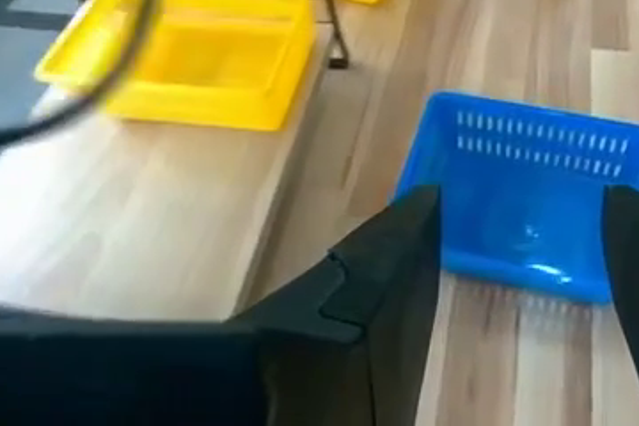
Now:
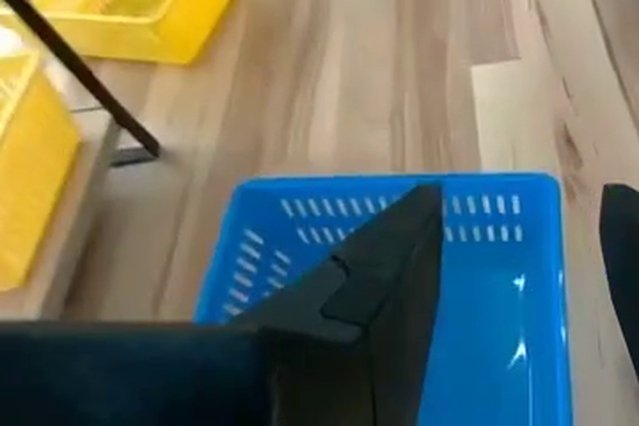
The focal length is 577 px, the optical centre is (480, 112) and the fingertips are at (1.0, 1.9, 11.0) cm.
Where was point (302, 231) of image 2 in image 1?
[461, 138]
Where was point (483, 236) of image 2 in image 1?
[591, 168]
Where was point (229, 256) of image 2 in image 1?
[424, 142]
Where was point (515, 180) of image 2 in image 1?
[627, 128]
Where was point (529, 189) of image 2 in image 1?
[637, 137]
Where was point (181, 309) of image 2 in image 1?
[369, 180]
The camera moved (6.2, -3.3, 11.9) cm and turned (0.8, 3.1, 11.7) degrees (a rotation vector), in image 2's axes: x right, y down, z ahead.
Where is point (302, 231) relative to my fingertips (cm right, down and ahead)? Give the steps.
In image 1: (461, 138)
Lens distortion: small
With the camera's turn undone = (461, 138) rotated by (-0.8, -3.1, -11.7) degrees = (436, 153)
Parallax in x = 436 - 302 = 134 px
Pixels from centre = 436 - 480 = -44 px
Depth = (focal length * move right - pixels from centre * move ahead) / parallax = (577 * 6.2 - (-44) * 11.9) / 134 = (3577.4 - (-523.6)) / 134 = 4101 / 134 = 30.6 cm
Right of the camera = (x - centre x) * depth / focal length = (302 - 480) * 30.6 / 577 = -9.4 cm
Down from the camera = (y - centre y) * depth / focal length = (231 - 112) * 30.6 / 577 = 6.3 cm
Offset = (right, down, depth) - fingertips = (-9.4, 6.3, 30.6) - (1.0, 1.9, 11.0) = (-10.4, 4.4, 19.6) cm
Between the fingers? no
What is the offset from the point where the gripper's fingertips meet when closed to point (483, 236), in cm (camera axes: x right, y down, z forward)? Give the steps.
In image 1: (591, 168)
Lens distortion: small
With the camera's turn undone = (591, 168) rotated by (-0.8, -3.1, -11.7) degrees = (569, 155)
Parallax in x = 569 - 483 = 86 px
Pixels from centre = 569 - 480 = 89 px
Depth = (focal length * move right - pixels from centre * move ahead) / parallax = (577 * 6.2 - 89 * 11.9) / 86 = (3577.4 - 1059.1) / 86 = 2518.3 / 86 = 29.3 cm
Right of the camera = (x - centre x) * depth / focal length = (483 - 480) * 29.3 / 577 = 0.2 cm
Down from the camera = (y - centre y) * depth / focal length = (236 - 112) * 29.3 / 577 = 6.3 cm
Offset = (right, down, depth) - fingertips = (0.2, 6.3, 29.3) - (1.0, 1.9, 11.0) = (-0.8, 4.4, 18.3) cm
Between the fingers? no
